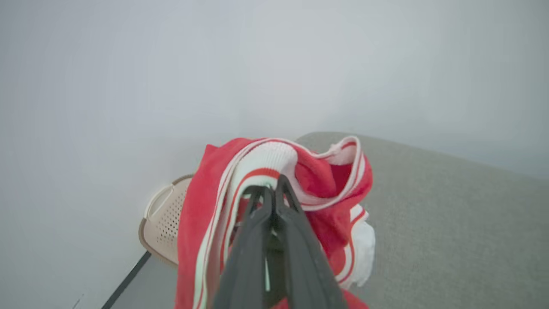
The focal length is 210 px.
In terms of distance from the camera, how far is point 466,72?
1.150 ft

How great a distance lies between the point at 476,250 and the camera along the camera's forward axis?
0.255m

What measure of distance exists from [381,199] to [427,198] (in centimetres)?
6.8

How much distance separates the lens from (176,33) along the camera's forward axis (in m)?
0.527

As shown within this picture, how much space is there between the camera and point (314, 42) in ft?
1.448

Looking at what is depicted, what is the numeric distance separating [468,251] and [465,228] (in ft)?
0.111

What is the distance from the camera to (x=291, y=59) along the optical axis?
0.490 m

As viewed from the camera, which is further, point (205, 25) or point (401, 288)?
point (205, 25)

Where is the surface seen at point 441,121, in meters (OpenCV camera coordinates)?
(0.334, -0.054, 0.424)

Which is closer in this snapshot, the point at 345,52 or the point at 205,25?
the point at 345,52

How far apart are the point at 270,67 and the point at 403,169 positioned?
14.64 inches

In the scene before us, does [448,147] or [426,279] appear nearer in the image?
[426,279]

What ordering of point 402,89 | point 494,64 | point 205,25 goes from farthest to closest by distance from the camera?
point 205,25, point 402,89, point 494,64

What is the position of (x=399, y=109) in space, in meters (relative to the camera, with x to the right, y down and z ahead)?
(0.261, -0.083, 0.450)

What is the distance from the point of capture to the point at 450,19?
316mm

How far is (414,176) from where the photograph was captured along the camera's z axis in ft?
1.142

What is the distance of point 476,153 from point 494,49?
0.715ft

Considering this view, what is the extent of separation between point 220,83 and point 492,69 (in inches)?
24.07

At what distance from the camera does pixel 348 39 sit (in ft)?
1.336

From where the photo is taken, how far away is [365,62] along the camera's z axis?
420mm

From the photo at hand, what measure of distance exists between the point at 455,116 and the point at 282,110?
0.387 metres

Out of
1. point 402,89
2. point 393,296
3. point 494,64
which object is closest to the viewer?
point 393,296

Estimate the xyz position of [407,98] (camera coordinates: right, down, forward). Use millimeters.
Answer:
(265, -101, 428)
